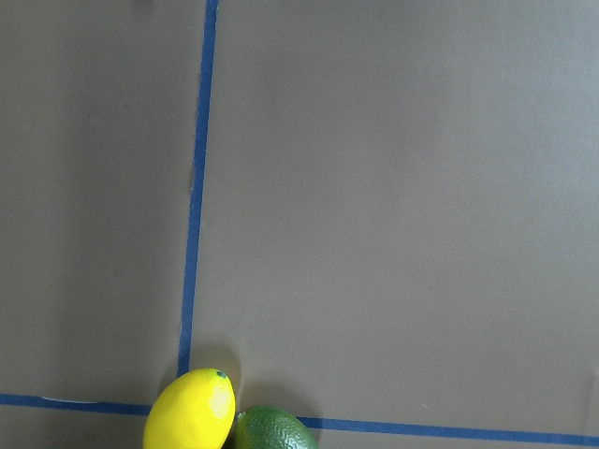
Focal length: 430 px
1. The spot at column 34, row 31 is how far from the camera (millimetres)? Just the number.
347
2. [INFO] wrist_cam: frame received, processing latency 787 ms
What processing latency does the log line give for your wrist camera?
The log line gives a processing latency of 787 ms.
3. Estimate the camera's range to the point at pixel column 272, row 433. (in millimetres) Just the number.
344
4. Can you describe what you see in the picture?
I see a plain grey surface marked with blue lines, with a yellow lemon-like fruit and a dark green fruit or vegetable side by side at the bottom edge.
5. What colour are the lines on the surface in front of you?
Blue
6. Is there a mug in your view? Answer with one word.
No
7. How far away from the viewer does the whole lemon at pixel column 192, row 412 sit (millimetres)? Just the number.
327
